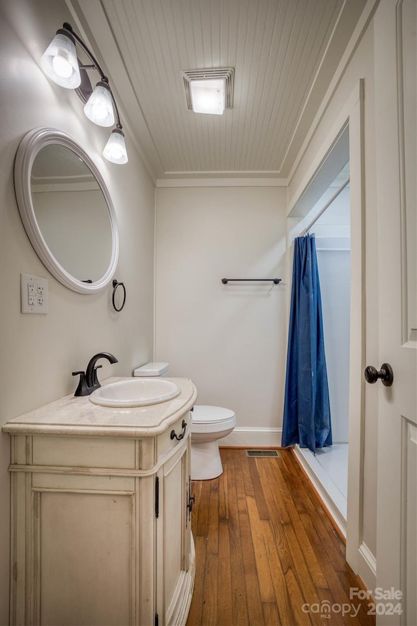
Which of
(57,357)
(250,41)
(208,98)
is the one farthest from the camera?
(208,98)

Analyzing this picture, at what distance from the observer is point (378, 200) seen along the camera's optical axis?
85cm

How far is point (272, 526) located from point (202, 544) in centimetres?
39

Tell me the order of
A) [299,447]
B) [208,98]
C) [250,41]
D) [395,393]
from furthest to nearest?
[299,447]
[208,98]
[250,41]
[395,393]

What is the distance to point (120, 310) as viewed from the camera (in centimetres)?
172

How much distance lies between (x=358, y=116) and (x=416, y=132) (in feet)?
2.27

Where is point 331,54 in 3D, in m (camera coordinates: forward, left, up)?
(1.38, -0.59, 1.24)

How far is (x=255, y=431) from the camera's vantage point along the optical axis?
2527mm

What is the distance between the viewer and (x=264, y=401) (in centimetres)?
255

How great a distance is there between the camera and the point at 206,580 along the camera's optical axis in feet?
3.99

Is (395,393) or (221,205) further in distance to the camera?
(221,205)

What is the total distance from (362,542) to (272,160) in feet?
8.22

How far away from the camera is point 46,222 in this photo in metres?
1.01

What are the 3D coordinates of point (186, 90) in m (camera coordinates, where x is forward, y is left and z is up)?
(1.65, 0.13, 1.28)

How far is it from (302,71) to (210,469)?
8.13ft

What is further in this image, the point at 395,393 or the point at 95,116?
the point at 95,116

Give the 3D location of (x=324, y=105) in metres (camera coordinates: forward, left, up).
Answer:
(1.64, -0.66, 1.19)

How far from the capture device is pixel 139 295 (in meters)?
2.15

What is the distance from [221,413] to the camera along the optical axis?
2.07m

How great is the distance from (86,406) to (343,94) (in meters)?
1.82

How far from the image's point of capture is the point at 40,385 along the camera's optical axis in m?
0.99

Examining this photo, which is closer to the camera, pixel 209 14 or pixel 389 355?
pixel 389 355

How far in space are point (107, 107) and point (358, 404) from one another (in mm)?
1645
